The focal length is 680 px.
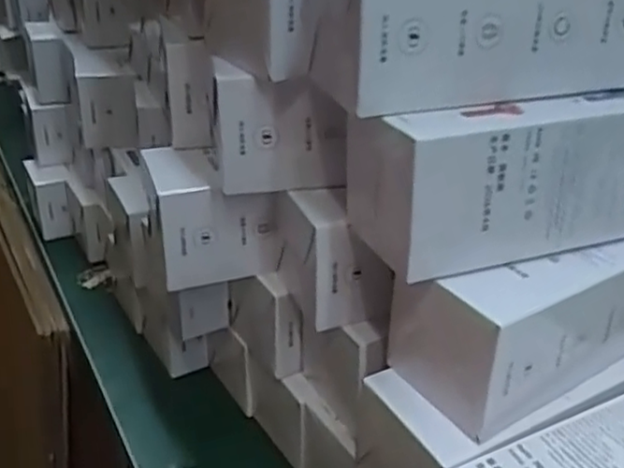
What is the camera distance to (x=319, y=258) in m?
0.383

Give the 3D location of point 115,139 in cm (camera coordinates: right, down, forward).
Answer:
(-17.7, -8.5, 62.4)

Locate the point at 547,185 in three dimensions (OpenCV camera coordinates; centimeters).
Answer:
(11.3, -2.3, 32.1)

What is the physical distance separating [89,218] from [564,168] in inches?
20.89

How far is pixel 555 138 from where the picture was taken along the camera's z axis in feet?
1.018

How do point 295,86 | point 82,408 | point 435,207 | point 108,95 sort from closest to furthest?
point 435,207 → point 295,86 → point 108,95 → point 82,408

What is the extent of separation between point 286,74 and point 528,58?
0.125 m

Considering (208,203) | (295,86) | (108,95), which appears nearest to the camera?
(295,86)

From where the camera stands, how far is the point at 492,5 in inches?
11.71

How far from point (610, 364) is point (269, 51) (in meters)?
0.253

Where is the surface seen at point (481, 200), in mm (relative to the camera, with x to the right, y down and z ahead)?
(78, -15, 309)

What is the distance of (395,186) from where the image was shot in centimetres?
32.7

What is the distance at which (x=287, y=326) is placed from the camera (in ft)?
1.495

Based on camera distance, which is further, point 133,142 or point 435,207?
point 133,142

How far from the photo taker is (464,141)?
0.958 ft

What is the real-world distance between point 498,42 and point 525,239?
0.094 m

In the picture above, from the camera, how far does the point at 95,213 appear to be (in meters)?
0.708

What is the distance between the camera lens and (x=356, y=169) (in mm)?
345

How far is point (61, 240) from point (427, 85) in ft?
1.928

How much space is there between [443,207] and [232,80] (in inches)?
5.55

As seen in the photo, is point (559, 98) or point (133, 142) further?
point (133, 142)

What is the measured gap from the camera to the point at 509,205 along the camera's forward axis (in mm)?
316

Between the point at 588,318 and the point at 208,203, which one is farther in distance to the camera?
the point at 208,203
